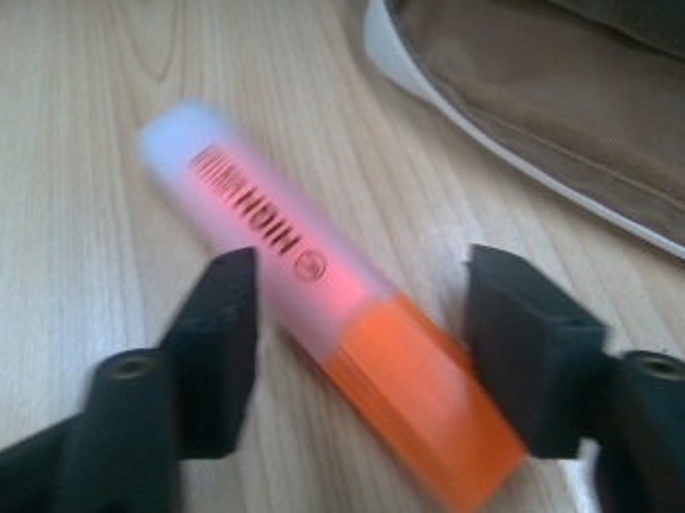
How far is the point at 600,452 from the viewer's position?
6.8 centimetres

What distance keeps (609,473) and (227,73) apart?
14.1 cm

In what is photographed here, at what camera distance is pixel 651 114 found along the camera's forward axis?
125 mm

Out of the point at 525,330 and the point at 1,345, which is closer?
the point at 525,330

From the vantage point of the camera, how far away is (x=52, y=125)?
0.144m

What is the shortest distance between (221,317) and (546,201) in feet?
0.300

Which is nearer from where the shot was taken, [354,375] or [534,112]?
[354,375]

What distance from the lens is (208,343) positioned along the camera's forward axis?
66mm

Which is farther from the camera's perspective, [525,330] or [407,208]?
[407,208]

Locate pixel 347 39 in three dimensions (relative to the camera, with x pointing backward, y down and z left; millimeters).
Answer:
(-149, -70, -2)

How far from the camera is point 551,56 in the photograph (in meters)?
0.134

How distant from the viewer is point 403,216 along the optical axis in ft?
0.404

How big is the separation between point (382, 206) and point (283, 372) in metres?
0.050

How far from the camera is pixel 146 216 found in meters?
0.128

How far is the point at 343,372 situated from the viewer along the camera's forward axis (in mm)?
100

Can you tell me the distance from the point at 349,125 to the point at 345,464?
91 mm

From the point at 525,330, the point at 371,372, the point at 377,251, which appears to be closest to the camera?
the point at 525,330

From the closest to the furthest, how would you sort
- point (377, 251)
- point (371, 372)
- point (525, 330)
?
point (525, 330)
point (371, 372)
point (377, 251)

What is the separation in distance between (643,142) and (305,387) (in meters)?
0.106

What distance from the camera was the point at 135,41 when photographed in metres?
0.156

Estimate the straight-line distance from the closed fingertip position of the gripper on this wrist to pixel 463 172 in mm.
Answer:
43

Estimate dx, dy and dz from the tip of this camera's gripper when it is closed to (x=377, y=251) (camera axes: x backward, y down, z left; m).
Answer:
(-0.007, -0.008, -0.005)

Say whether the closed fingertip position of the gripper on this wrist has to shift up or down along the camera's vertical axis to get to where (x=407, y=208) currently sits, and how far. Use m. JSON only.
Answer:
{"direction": "up", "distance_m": 0.019}

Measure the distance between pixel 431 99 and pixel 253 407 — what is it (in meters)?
0.090

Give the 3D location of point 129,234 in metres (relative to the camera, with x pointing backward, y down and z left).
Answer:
(-0.126, -0.006, 0.059)

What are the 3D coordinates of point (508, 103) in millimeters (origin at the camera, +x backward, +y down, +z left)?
(-127, -41, -44)

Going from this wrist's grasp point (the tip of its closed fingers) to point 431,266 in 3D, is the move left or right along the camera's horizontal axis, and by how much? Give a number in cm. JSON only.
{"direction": "right", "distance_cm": 1.8}
